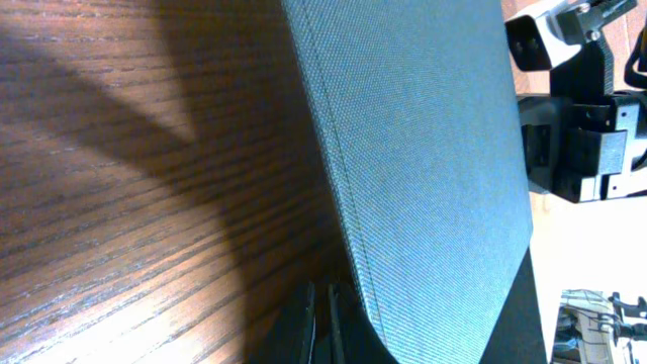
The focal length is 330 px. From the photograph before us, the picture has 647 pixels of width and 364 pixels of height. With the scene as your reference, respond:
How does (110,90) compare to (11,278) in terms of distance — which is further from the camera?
(110,90)

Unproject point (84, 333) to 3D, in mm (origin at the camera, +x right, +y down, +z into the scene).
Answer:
(-79, 49, 106)

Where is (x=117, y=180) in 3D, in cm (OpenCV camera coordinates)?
(-7.5, -0.1, 11.8)

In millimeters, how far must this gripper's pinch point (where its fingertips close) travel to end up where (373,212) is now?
29

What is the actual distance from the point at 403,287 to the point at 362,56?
0.240 ft

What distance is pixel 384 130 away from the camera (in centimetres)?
10.5

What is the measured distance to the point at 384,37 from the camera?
0.11 m

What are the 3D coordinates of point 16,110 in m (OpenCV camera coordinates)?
(-0.094, -0.022, 0.099)

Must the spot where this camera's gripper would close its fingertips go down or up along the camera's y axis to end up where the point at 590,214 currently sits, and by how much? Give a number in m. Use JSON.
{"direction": "down", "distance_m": 0.045}

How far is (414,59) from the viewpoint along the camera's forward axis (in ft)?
0.40

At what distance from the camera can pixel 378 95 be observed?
0.341 feet

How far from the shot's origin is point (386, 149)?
0.342 ft

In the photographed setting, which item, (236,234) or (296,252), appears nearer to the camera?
(236,234)

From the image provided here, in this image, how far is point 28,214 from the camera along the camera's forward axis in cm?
9.9

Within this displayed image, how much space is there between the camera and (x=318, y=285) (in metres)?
0.19

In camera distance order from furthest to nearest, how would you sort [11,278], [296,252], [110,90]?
[296,252], [110,90], [11,278]

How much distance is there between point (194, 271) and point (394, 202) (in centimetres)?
8.7

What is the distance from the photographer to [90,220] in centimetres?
11.0

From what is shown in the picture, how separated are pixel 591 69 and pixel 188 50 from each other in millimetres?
238

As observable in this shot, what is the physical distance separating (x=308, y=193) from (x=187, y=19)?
10.4 cm

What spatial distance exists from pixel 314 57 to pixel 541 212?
74.3 cm

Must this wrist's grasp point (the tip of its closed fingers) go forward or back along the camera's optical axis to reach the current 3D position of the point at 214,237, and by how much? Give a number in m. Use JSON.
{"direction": "forward", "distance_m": 0.048}

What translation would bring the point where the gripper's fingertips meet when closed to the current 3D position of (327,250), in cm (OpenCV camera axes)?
(0.2, 0.6, 10.1)

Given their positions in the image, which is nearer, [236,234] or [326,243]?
[236,234]

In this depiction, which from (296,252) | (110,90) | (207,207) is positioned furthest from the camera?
(296,252)

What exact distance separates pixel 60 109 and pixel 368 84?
0.331 ft

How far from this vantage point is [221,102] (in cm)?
15.2
